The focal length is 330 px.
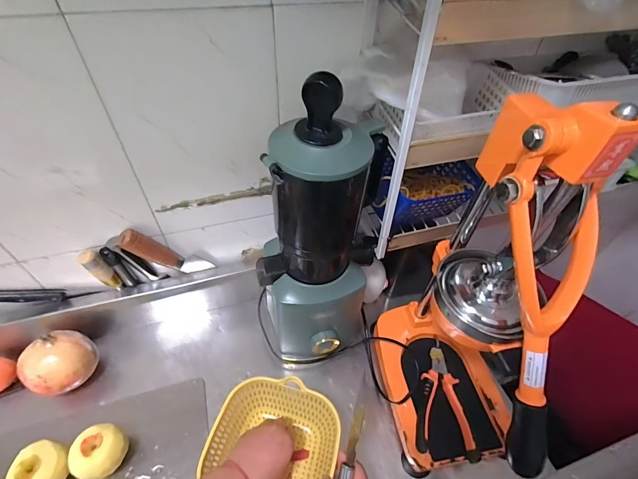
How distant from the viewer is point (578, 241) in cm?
31.6

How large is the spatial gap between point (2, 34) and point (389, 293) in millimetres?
662

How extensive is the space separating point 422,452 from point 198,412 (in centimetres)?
34.0

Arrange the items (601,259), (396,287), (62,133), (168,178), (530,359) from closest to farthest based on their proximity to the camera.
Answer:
1. (530,359)
2. (62,133)
3. (168,178)
4. (396,287)
5. (601,259)

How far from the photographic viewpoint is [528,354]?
341 mm

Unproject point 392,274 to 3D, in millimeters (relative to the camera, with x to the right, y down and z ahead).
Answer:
(147, 70, 661)

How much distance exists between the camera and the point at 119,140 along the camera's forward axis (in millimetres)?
414

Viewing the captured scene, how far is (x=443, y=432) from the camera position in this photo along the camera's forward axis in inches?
19.72

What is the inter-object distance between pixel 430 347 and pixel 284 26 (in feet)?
1.749

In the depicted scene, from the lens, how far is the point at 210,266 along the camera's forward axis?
1.983ft

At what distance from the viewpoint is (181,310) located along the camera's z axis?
0.643 metres

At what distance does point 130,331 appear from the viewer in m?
0.614

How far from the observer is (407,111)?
13.71 inches

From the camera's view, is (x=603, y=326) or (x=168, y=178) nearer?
(x=168, y=178)

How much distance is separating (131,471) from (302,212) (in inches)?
17.40

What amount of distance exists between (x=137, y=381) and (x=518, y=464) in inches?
22.93

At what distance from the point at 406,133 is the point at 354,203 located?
0.094 metres

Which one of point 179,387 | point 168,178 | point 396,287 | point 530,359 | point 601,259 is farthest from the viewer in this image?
point 601,259

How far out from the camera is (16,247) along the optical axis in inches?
18.65

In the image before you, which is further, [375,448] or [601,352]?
[601,352]

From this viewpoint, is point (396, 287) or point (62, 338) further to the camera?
point (396, 287)

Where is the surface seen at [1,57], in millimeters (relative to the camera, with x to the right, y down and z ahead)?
(-311, -179, 325)

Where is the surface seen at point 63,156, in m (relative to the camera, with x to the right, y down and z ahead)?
(-0.316, -0.103, 0.411)
